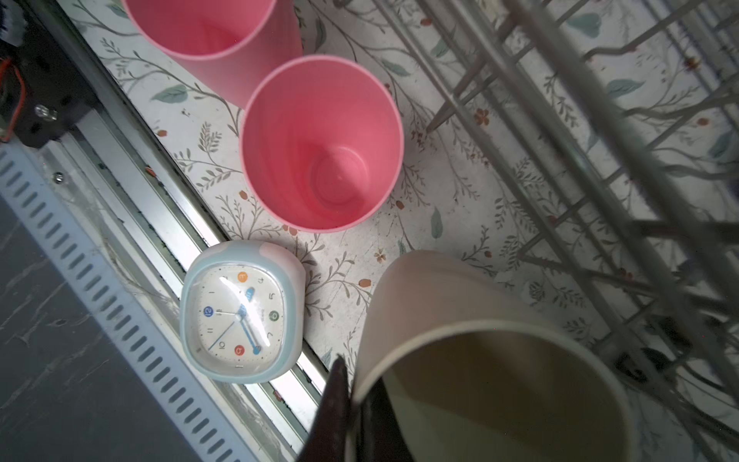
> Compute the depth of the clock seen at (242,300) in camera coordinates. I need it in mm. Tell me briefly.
The camera sees the clock seen at (242,300) at a depth of 202 mm.
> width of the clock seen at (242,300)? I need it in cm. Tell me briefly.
The real width of the clock seen at (242,300) is roughly 9.2 cm.
